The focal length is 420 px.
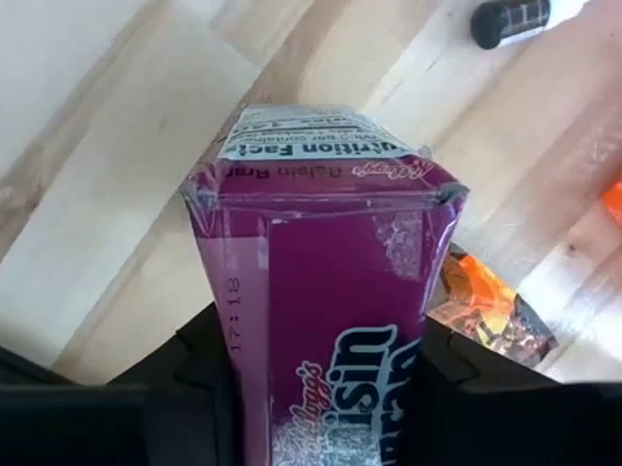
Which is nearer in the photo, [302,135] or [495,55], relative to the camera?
[302,135]

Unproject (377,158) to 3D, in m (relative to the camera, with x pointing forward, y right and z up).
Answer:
(0.070, 0.011, 0.012)

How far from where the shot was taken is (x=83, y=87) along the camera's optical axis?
161 mm

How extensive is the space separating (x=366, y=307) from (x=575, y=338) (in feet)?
0.827

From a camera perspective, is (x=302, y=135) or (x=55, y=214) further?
(x=55, y=214)

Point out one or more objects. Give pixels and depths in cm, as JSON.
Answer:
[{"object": "purple cereal box", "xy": [324, 285], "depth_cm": 6.1}, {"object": "small capped bottle", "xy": [512, 20], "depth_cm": 17.6}]

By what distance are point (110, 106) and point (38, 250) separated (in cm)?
7.2

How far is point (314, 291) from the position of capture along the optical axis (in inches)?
2.42

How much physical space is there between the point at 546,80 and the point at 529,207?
0.202 ft

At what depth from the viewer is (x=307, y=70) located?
0.590 feet

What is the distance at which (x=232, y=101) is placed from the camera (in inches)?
6.95

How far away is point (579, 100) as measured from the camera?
0.214 metres

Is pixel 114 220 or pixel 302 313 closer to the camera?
pixel 302 313

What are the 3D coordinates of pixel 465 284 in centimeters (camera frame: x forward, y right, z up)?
(19.8, 6.9, -2.3)

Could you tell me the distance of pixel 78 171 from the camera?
0.170 metres

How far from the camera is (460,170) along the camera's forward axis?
8.30 inches

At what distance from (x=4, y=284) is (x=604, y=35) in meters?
0.296

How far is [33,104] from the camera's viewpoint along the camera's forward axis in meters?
0.158
